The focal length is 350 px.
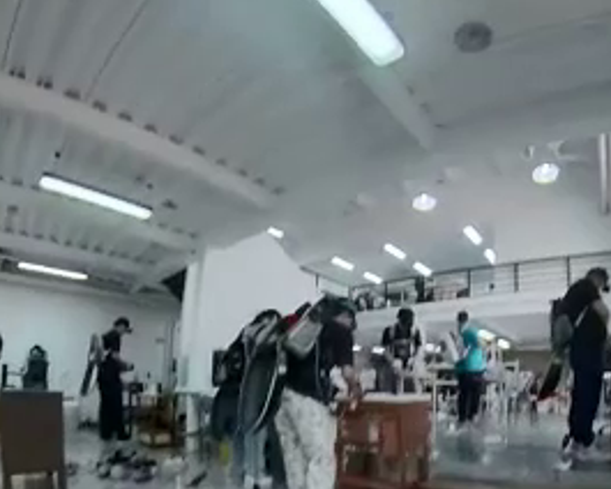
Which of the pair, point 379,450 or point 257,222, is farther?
point 257,222

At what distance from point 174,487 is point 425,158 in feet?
10.95

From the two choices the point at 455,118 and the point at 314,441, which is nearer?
the point at 314,441

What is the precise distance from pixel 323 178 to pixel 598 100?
97.84 inches

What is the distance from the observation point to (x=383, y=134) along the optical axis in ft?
10.00

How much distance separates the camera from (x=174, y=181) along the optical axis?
4.02 meters

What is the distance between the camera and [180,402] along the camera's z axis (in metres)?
4.39

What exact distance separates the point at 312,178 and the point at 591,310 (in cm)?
289.7

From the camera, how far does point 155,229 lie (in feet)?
16.01

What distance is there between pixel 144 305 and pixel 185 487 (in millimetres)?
3574

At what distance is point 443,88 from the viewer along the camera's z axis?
2.45 m

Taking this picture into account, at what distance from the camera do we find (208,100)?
2936mm

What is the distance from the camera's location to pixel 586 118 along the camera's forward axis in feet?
6.46

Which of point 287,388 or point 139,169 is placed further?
point 139,169

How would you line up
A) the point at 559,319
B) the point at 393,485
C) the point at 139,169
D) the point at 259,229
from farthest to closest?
the point at 259,229
the point at 139,169
the point at 559,319
the point at 393,485

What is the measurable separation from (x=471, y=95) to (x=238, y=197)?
245.7 cm

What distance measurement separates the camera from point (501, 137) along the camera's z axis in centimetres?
241.4

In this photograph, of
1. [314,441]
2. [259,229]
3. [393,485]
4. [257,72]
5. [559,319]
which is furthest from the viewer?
[259,229]

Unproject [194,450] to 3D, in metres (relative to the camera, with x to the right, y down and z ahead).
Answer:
(-1.449, 2.266, 3.755)

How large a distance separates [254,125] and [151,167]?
130.6 centimetres

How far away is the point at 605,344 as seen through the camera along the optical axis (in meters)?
1.80

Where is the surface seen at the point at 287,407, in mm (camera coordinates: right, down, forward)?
(-133, 823, 1731)

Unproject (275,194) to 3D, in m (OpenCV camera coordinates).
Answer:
(-0.331, -0.544, 4.156)
